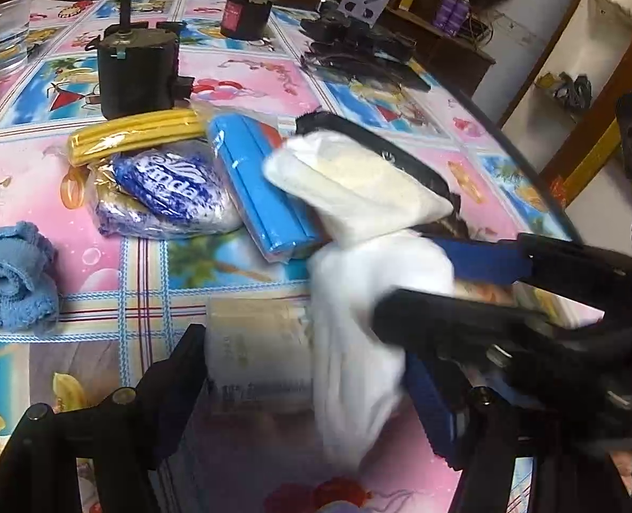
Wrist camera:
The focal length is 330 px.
Where along the depth axis is point <275, 242>, counting from the camera?
a) 13.4 cm b) 1.4 cm c) 6.3 cm d) 3.0 cm
a)
Find the real distance, not the image one, between point <534, 54> and point <333, 476>.
a) 181.7 cm b) 106.0 cm
a)
Relative to point <433, 368>, how far back does point <333, 476> sit?
a) 2.3 cm b) 3.5 cm
a)
Find the distance between point <200, 178> and point <78, 290>.
a) 13.9 cm b) 8.1 cm c) 23.8 cm
b)
How far do you reckon point <275, 242> is from point <433, 368>?
a) 4.4 cm b) 14.2 cm c) 7.9 cm
c)
